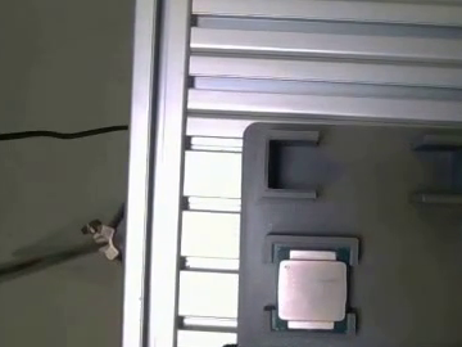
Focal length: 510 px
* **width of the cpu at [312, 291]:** 4.4 centimeters
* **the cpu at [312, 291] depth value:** 31.3 centimeters
